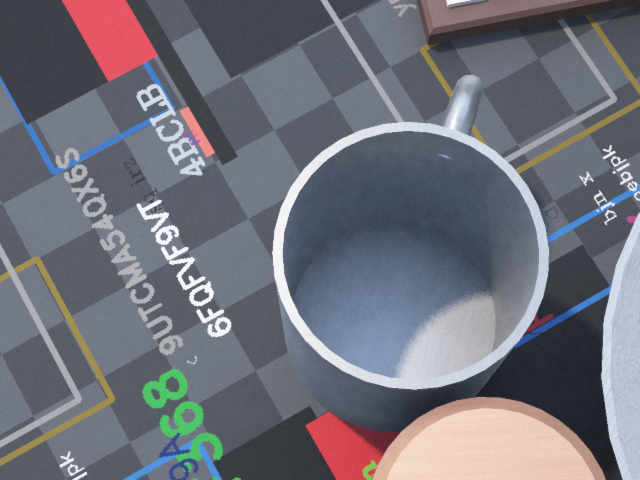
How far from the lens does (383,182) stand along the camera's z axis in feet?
1.505

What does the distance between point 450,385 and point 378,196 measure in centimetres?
10.5

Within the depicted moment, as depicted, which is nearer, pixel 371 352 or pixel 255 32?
pixel 371 352

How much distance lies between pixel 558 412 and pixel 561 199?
0.281 feet

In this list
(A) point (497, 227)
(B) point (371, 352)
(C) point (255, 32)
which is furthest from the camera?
(C) point (255, 32)

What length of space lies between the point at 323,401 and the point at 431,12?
6.48 inches

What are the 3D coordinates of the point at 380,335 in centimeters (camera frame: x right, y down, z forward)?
(2.3, 3.7, 49.9)

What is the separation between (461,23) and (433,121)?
0.041 meters

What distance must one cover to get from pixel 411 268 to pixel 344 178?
0.079 meters

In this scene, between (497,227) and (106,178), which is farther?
(106,178)

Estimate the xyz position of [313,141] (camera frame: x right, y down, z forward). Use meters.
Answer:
(-0.003, -0.040, 0.524)

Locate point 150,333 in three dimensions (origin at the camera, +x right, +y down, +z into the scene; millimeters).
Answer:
(-66, 37, 504)

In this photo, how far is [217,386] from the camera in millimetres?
498

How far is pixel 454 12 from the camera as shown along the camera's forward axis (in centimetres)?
52.3

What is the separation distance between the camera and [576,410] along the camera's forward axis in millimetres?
495

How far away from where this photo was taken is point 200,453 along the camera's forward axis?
49.1cm

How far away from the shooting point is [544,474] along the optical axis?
0.380m

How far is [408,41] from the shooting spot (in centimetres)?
53.5

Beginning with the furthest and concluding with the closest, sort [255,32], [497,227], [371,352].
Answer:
[255,32] → [371,352] → [497,227]

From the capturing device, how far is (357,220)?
1.636ft

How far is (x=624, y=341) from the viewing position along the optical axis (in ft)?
1.539

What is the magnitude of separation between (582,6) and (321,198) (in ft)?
0.524
